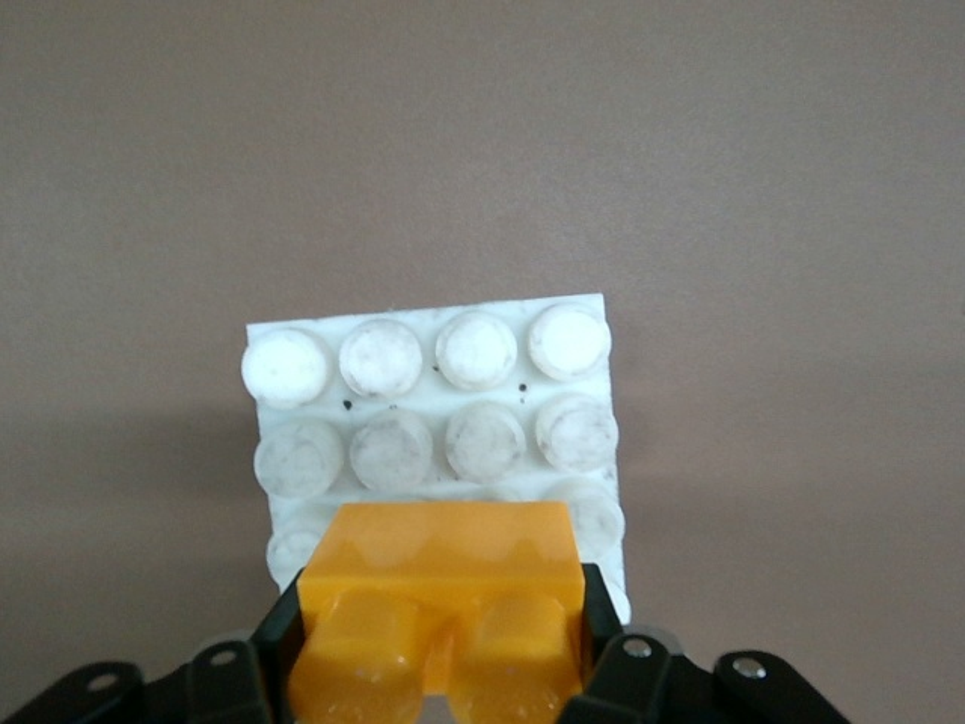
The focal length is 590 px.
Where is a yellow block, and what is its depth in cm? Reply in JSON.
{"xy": [454, 599], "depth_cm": 12.5}
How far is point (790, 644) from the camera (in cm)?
23.4
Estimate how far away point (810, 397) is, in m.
0.227
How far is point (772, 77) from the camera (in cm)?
21.5
